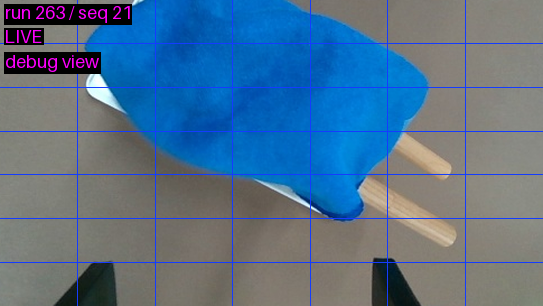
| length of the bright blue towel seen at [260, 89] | 153 millimetres |
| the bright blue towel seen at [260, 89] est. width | 93 millimetres |
